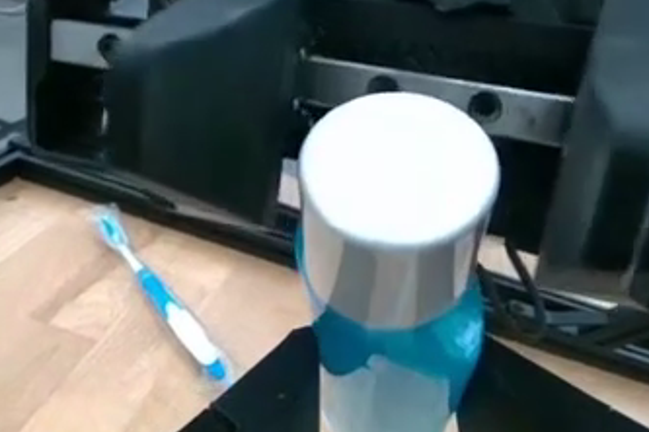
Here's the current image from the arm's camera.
Shifting my gaze from the white cap at pixel (396, 154) to the toothbrush at pixel (190, 331) in this shot, do my eyes move right or left? -> Left
To set a block down between the toothbrush at pixel (190, 331) and the white cap at pixel (396, 154) in the image, which side of the toothbrush at pixel (190, 331) should it go on, left or right? -> Right
With a dark bar growing down from the image's top, would the white cap at pixel (396, 154) stay uncovered longer than the toothbrush at pixel (190, 331)? -> No
Suppose we store range-from-camera for the white cap at pixel (396, 154) and the toothbrush at pixel (190, 331). Which gets the minimum of the two ranges, the white cap at pixel (396, 154) or the toothbrush at pixel (190, 331)? -> The white cap
If the camera moved only as far as the white cap at pixel (396, 154) is away, would it still fall short of the toothbrush at pixel (190, 331)? -> Yes
